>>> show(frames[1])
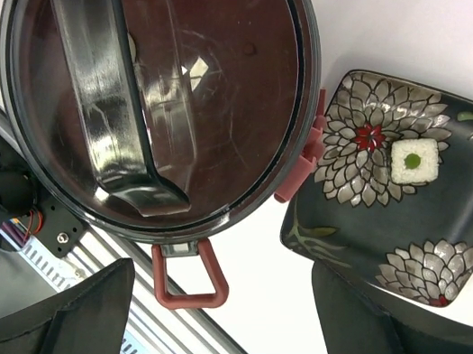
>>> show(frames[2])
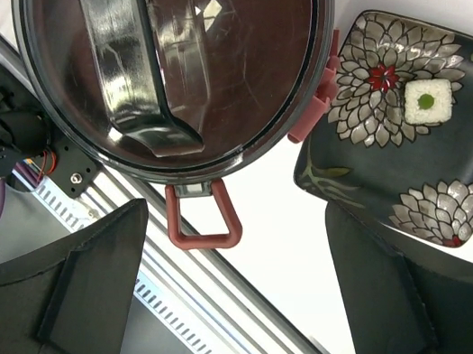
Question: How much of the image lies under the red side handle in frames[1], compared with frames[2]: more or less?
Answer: Less

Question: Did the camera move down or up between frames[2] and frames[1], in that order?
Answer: Up

